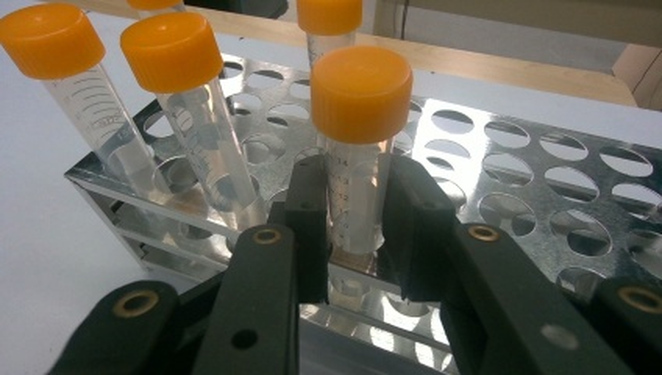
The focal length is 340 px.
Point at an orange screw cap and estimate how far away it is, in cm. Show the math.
Position in the image: (169, 42)
Opposite edges: (132, 65), (214, 38)
Span in pixels = sqrt((214 - 132)^2 + (65 - 38)^2) = 86 px
Actual span: about 1.9 cm
Depth = focal length * actual span / span in pixels = 340 * 1.9 / 86 = 7.5 cm
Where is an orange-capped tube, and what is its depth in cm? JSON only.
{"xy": [361, 80], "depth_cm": 6.1}
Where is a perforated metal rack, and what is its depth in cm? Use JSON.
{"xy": [558, 183], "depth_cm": 12.9}
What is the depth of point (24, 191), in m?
0.21
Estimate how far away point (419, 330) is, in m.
0.11
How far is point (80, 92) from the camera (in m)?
0.10
